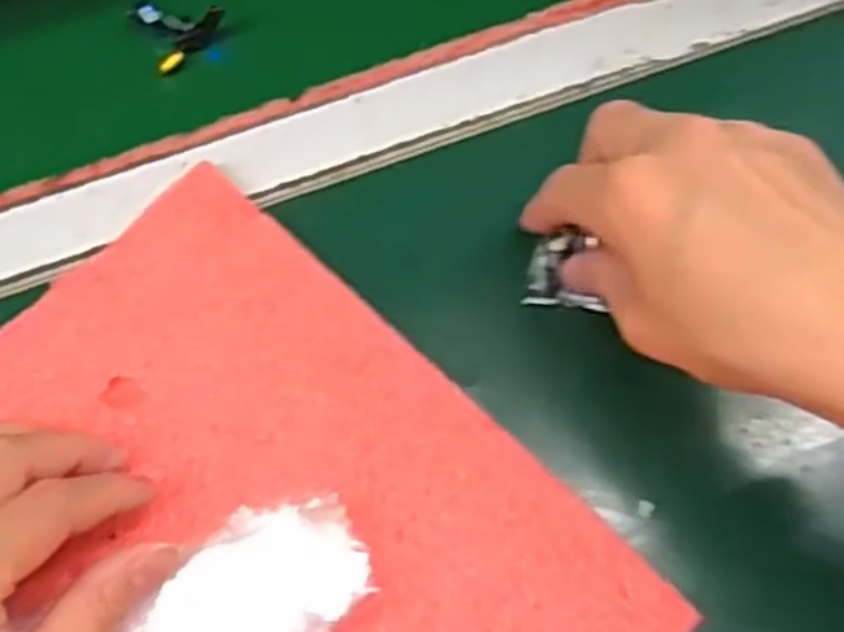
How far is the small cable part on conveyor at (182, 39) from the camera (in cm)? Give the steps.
Edges: (128, 19), (225, 19)
Actual span ≈ 4.6 cm
Span in pixels = 225 - 128 = 97 px
Focal length ≈ 1020 px
Distance from the camera = focal length · actual span / span in pixels = 1020 · 4.6 / 97 = 48.4 cm
